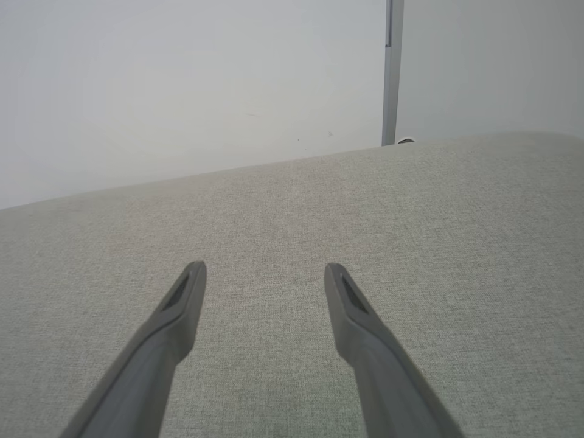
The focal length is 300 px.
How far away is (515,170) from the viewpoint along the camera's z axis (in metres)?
0.324

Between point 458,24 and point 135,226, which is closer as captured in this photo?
point 135,226

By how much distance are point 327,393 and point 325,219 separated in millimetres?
158

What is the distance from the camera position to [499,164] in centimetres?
33.9

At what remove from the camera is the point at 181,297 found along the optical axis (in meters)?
0.084

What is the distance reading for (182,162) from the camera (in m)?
0.646

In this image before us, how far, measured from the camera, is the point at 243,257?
257 millimetres

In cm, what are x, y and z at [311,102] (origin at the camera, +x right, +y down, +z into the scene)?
(3.5, -22.1, 59.3)

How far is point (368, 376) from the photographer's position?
72 millimetres

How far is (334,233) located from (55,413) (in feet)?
0.801

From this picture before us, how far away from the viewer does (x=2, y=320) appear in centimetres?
23.4

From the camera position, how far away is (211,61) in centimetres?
55.2

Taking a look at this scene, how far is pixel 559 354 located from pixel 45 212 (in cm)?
57.8

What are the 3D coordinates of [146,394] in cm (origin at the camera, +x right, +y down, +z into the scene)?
(-3.1, 3.8, 5.8)

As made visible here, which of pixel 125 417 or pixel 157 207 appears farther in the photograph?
pixel 157 207

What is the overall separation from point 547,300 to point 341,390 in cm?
14.3

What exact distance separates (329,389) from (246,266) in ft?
0.384

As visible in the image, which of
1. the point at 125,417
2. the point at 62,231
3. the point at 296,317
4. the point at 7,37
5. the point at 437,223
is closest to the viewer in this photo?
the point at 125,417

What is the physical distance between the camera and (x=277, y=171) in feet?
1.322

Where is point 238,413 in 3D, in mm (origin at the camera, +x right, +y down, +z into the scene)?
(-30, 111, 160)

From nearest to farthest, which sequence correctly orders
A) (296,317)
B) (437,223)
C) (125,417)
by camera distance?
(125,417)
(296,317)
(437,223)

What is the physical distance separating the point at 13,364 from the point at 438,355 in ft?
0.993

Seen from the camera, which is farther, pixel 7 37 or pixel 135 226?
pixel 7 37
